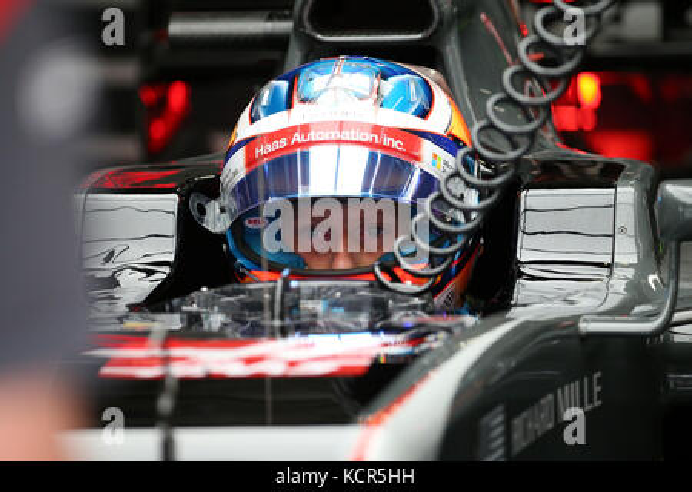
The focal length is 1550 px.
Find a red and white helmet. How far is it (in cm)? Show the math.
Location: (340, 165)
Opposite edges: (229, 242), (448, 97)
Apparent size = √((448 − 229)² + (242 − 97)²) = 263 px
Real size ≈ 25.5 cm
Depth = focal length × real size ÷ apparent size = 1550 × 25.5 ÷ 263 = 150.3 cm
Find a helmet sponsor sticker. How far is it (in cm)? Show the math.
Location: (337, 137)
Opposite edges: (231, 149), (452, 156)
Apparent size = √((452 − 231)² + (156 − 149)²) = 221 px
Real size ≈ 21.5 cm
Depth = focal length × real size ÷ apparent size = 1550 × 21.5 ÷ 221 = 150.8 cm
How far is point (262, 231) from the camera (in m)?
1.515
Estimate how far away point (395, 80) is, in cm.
157.7
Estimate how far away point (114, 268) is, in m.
1.546
